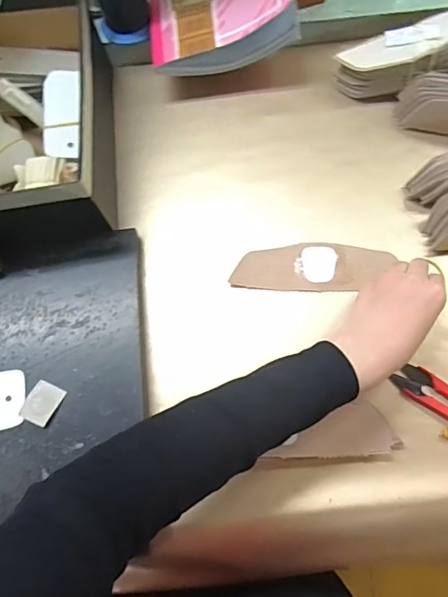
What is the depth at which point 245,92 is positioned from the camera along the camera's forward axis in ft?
1.79

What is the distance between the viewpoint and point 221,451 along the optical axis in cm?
32.4

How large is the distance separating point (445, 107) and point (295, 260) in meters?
0.23

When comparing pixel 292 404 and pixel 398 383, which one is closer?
pixel 292 404

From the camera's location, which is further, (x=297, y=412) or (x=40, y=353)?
(x=40, y=353)

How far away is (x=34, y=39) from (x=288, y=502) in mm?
632

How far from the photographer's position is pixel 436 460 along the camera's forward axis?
41.0 centimetres

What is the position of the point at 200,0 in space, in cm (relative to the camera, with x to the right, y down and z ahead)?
(-2.6, -33.9, 53.0)

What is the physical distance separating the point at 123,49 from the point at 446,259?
1.483ft

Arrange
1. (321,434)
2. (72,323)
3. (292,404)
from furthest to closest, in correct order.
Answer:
(72,323)
(321,434)
(292,404)

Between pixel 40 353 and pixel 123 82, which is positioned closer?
pixel 40 353

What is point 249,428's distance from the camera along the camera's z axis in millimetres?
330

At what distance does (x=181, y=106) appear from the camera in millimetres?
548

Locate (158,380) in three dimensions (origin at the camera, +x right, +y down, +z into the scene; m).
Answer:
(-0.063, 0.079, 0.460)

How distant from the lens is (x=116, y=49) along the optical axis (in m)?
0.57

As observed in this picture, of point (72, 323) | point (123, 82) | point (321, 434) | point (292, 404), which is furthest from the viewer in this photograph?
point (123, 82)

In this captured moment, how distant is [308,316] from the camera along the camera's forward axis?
0.46 meters

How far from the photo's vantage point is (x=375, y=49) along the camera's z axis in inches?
19.61

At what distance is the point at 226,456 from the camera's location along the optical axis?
325 millimetres

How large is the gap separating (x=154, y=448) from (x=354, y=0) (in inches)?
22.15

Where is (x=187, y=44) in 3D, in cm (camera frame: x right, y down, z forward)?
(-4.0, -28.0, 51.4)

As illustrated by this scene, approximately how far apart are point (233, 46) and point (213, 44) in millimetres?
21

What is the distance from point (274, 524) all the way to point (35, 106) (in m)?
0.48
